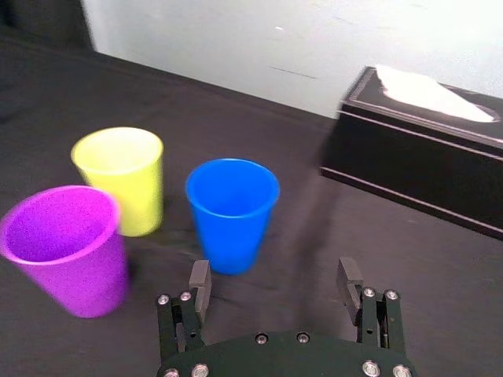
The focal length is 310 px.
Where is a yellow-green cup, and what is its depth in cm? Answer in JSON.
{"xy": [122, 179], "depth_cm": 22.7}
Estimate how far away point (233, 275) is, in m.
0.263
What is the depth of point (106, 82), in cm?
51.3
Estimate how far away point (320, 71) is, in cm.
70.5
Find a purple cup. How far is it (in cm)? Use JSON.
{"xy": [67, 247], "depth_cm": 23.0}
